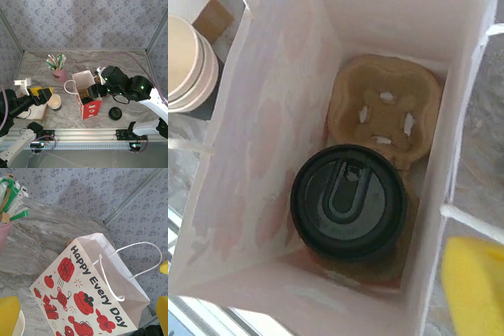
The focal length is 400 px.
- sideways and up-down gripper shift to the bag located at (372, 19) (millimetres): 65 to the right / 1 up
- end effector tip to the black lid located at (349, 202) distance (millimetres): 202
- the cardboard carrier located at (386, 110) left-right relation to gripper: right
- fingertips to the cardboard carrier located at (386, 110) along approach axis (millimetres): 320
